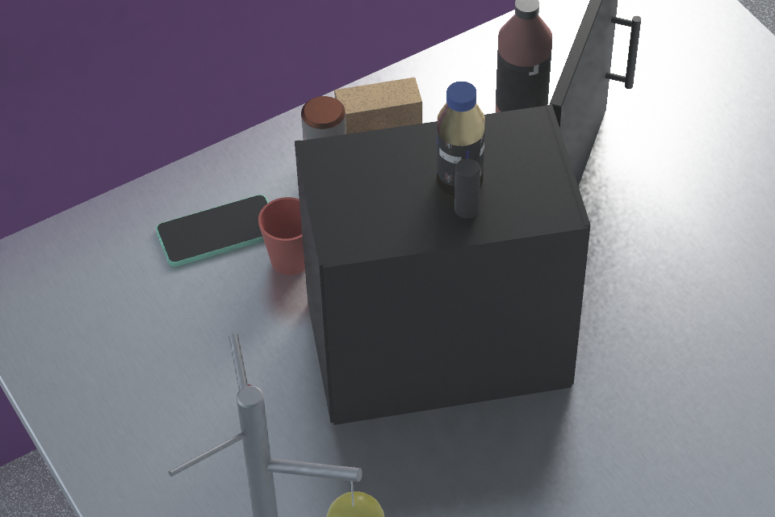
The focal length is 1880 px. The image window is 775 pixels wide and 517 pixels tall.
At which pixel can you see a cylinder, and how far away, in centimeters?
(467, 188), 189.7 centimeters

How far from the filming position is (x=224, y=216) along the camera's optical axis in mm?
2306

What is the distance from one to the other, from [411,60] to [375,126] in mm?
177

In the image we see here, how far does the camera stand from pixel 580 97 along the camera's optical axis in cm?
215.1

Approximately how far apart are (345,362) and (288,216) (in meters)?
0.281

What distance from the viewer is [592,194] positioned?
2.328 meters

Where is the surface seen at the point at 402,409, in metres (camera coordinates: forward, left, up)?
(2.122, -0.017, -0.171)

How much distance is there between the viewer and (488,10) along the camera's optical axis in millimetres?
2966

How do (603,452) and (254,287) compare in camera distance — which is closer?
(603,452)

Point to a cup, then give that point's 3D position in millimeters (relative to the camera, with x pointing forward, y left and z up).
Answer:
[283,235], at (2268, 125, 28)

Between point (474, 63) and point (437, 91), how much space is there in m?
0.070

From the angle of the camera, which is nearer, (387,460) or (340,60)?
(387,460)

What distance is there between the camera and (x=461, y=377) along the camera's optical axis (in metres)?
2.093

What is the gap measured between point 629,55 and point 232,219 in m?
0.523

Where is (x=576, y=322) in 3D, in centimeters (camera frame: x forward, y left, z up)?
(205.0, -20.7, -7.0)

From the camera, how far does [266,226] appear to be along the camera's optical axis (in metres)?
2.233

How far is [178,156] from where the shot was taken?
2.807 metres

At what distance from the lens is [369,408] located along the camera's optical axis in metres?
2.108

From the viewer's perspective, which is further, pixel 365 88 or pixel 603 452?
pixel 365 88
